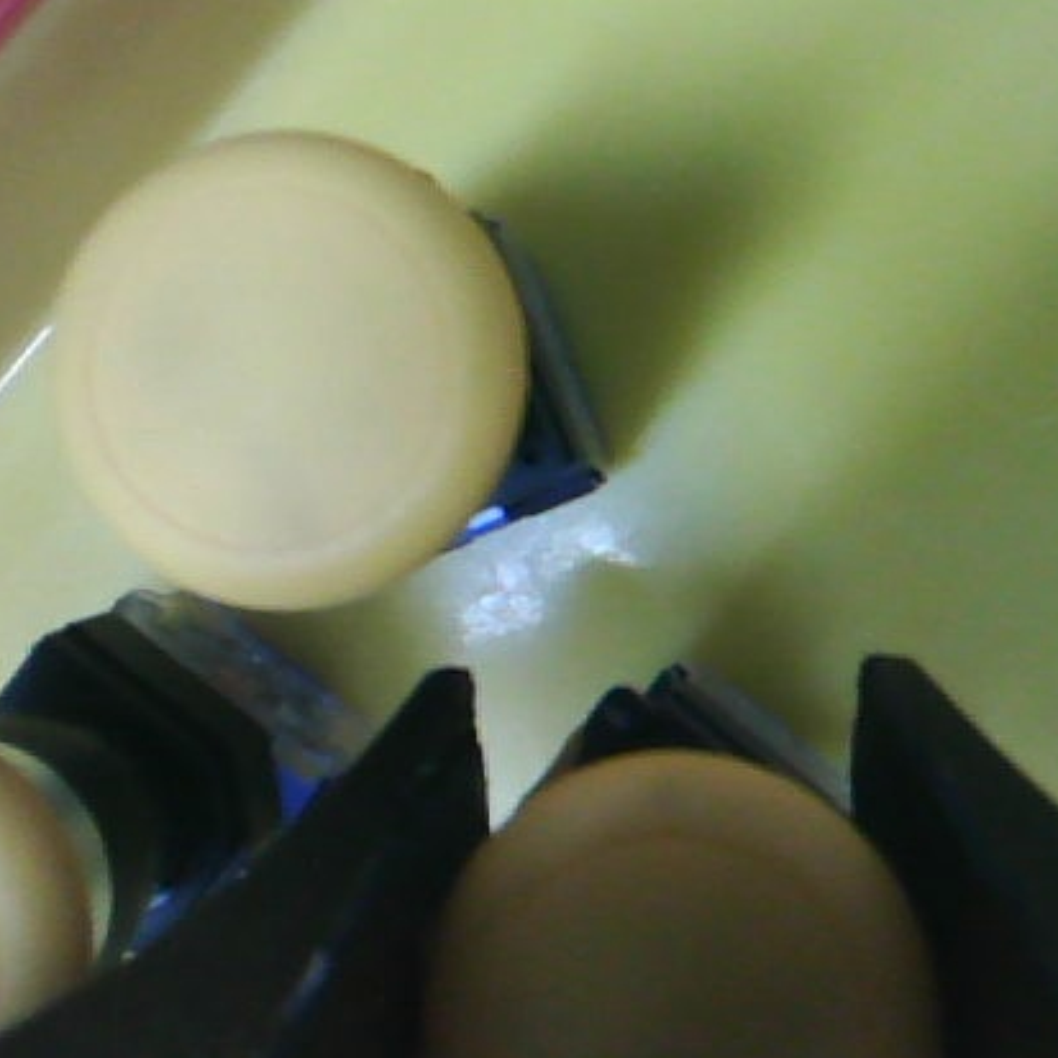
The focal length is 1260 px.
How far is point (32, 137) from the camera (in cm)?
16.1
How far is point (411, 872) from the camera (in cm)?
8.4
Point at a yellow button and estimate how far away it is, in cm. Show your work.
Location: (293, 357)
Opposite edges: (82, 483), (496, 253)
Size in pixels = √((496 - 82)² + (483 - 253)²) = 474 px
Physical size ≈ 3.8 cm
Depth = focal length × physical size / size in pixels = 1260 × 3.8 / 474 = 10.1 cm
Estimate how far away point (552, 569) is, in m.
0.175
